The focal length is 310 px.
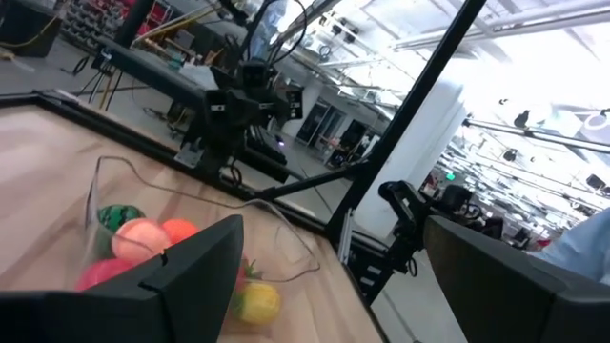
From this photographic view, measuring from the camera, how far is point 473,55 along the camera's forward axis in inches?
142.11

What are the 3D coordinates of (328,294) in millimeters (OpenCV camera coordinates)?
(31, 180, 460)

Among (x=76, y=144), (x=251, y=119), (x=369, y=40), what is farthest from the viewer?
(x=369, y=40)

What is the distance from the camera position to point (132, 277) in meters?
0.06

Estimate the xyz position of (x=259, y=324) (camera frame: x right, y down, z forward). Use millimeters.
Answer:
(-51, 161, 330)

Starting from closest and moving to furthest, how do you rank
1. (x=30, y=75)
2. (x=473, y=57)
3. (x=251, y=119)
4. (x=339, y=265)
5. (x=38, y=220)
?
(x=38, y=220) < (x=251, y=119) < (x=339, y=265) < (x=30, y=75) < (x=473, y=57)

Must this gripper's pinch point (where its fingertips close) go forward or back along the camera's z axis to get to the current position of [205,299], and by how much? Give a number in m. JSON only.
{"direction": "back", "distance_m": 0.034}

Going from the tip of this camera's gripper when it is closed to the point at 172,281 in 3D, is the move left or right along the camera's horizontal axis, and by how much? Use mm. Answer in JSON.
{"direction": "left", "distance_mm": 37}

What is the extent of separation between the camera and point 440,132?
3587mm

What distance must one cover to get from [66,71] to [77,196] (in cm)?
348.3

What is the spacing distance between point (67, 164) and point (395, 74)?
4.54m

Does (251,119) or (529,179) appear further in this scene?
(529,179)

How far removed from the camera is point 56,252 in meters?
0.27

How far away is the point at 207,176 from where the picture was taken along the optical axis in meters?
0.58

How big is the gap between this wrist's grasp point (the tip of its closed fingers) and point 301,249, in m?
0.45

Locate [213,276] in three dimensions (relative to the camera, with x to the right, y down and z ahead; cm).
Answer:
(-2.4, 2.6, 7.9)

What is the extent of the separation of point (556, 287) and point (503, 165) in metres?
4.55

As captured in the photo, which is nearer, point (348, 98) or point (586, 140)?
point (586, 140)

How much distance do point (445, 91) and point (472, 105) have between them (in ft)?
1.18

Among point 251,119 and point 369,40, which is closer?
point 251,119

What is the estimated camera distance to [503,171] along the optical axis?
12.774ft

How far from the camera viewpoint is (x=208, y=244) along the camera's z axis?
79mm

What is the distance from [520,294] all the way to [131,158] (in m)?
0.54

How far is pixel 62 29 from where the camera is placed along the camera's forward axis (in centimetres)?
321.9

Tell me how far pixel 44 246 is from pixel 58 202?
2.74 inches

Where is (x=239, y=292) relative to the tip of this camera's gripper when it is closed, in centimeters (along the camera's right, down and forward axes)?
(-8.7, 11.3, 23.7)

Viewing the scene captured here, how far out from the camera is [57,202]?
1.064 feet
